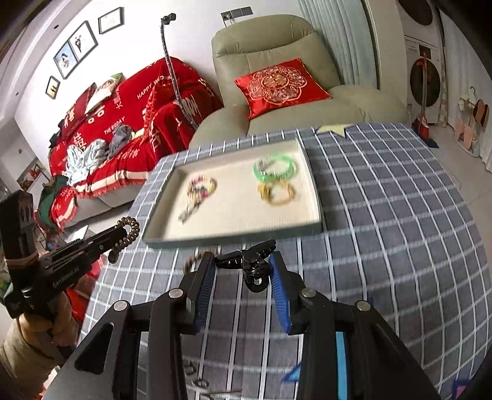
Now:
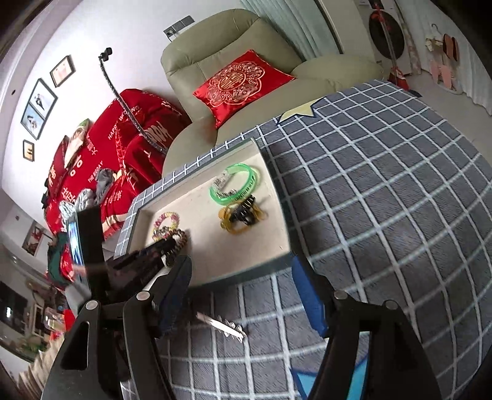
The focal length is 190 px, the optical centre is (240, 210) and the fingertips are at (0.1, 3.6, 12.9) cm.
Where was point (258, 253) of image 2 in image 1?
[289, 219]
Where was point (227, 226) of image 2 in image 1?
[264, 196]
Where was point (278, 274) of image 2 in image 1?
[303, 239]
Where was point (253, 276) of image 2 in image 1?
[281, 236]
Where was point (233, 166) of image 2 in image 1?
[276, 155]
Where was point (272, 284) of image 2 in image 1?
[297, 245]
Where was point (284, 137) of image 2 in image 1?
[319, 146]
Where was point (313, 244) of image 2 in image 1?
[331, 225]
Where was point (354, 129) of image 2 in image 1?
[374, 157]
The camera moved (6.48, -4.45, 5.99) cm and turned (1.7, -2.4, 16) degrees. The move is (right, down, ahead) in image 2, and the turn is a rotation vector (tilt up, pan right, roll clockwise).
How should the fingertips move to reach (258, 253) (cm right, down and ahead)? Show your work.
Match in image 1: (289, 219)
Lens distortion: small
With the camera's turn undone = (289, 219) rotated by (-1.7, 2.4, -16) degrees = (299, 210)
Disparity in y = 210 - 253 = -43 px
Pixels from centre = 210 - 210 = 0 px
Depth = (focal length · move down - pixels from centre · move ahead) / disparity = (190 · (-4.45) - 0 · 5.99) / (-43) = (-845.5 - 0) / (-43) = -845.5 / (-43) = 19.7 cm
Right of the camera = (x - centre x) · depth / focal length = (258 - 240) · 19.7 / 190 = 1.9 cm
Down from the camera = (y - centre y) · depth / focal length = (253 - 210) · 19.7 / 190 = 4.5 cm
From the fingertips = (right, down, depth) - fingertips = (1.9, 4.5, 19.7) - (0.1, 3.6, 12.9) = (1.8, 0.9, 6.8) cm
If I closed now, would that point be between the fingertips? no
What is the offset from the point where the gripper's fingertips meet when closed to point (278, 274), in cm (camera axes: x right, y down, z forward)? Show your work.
Match in image 1: (303, 239)
Lens distortion: small
With the camera's turn undone = (303, 239) rotated by (-1.7, 2.4, -16) degrees = (319, 225)
Disparity in y = 225 - 274 = -49 px
Pixels from centre = 225 - 210 = 15 px
Depth = (focal length · move down - pixels from centre · move ahead) / disparity = (190 · (-4.45) - 15 · 5.99) / (-49) = (-845.5 - 89.85) / (-49) = -935.35 / (-49) = 19.1 cm
Right of the camera ≈ 4.0 cm
Down from the camera ≈ 6.8 cm
From the fingertips = (right, down, depth) - fingertips = (4.0, 6.8, 19.1) - (0.1, 3.6, 12.9) = (3.9, 3.2, 6.2) cm
If I closed now, would that point be between the fingertips? no
